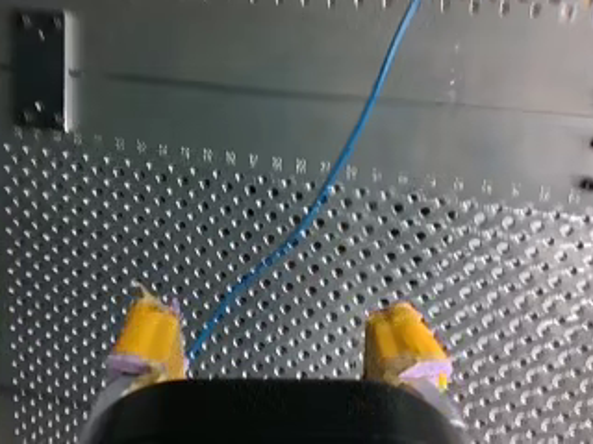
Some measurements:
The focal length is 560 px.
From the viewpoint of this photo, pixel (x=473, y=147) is 42 cm away.
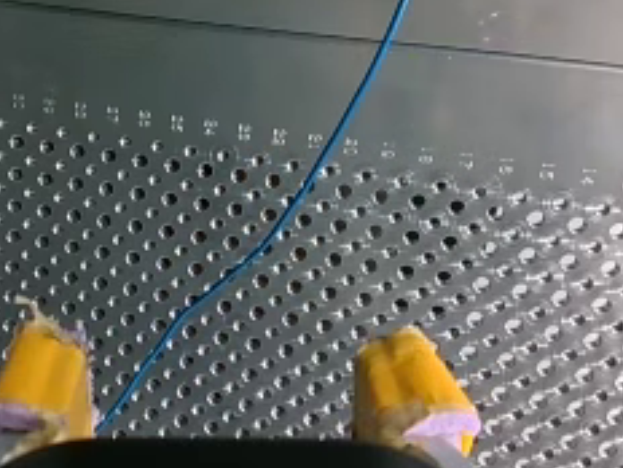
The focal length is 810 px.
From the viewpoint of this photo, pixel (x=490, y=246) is 45 cm away.
